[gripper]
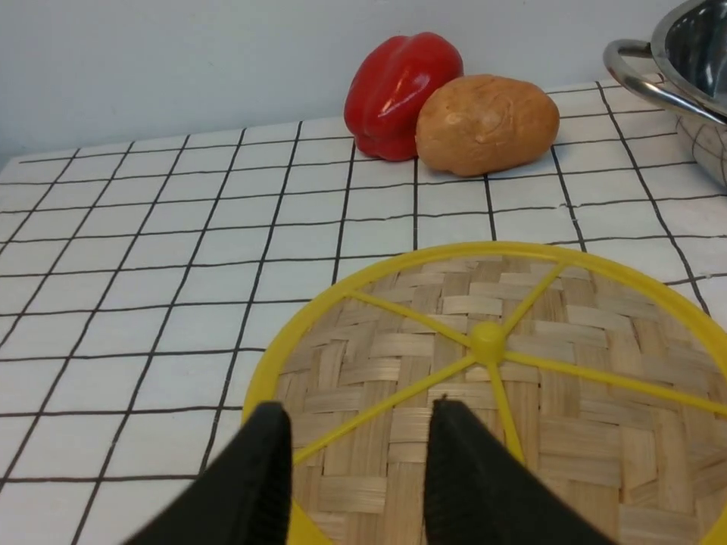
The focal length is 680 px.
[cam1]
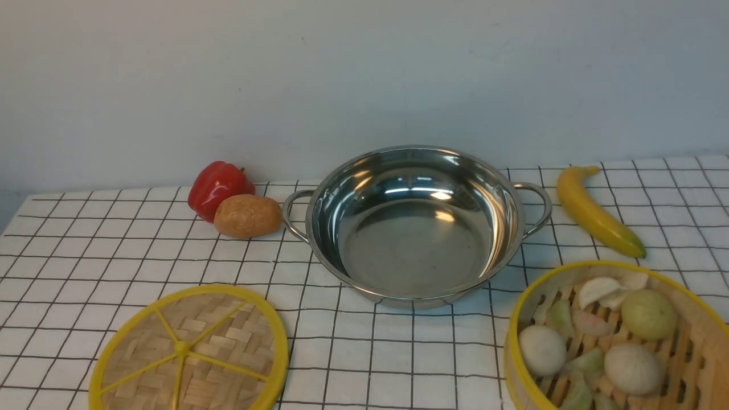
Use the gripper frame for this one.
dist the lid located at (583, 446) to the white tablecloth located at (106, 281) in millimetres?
around 297 mm
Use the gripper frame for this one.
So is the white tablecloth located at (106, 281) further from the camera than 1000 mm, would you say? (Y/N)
N
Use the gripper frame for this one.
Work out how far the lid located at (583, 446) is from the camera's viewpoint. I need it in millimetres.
around 255 mm
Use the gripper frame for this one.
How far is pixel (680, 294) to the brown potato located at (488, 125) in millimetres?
around 156 mm
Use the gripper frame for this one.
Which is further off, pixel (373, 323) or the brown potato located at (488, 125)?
the brown potato located at (488, 125)
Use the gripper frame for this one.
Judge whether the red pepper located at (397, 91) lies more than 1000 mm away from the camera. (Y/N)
N
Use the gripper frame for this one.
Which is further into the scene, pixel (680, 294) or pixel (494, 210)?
pixel (494, 210)
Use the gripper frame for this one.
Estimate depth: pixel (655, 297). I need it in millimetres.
around 327 mm
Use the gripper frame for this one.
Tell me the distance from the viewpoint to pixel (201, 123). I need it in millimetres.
around 568 mm
